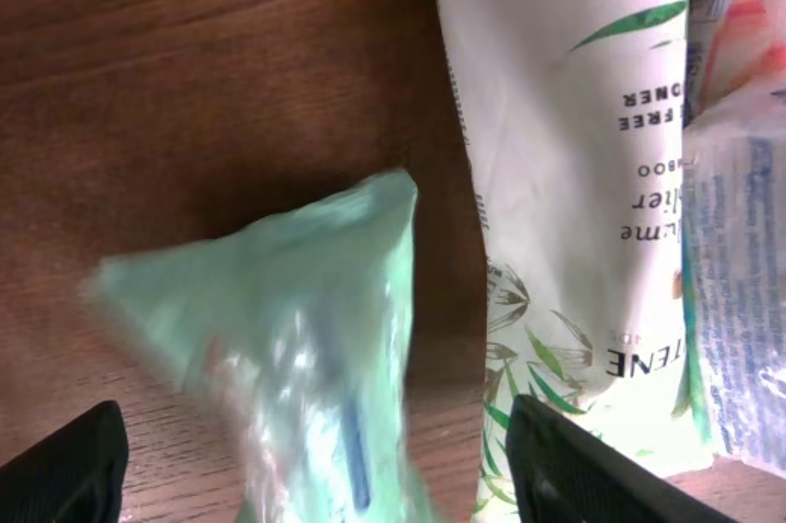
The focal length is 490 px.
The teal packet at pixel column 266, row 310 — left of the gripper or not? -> yes
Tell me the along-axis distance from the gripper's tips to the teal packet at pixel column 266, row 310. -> about 2.4 cm
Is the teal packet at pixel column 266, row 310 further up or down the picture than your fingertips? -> up
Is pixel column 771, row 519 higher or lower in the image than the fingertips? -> lower
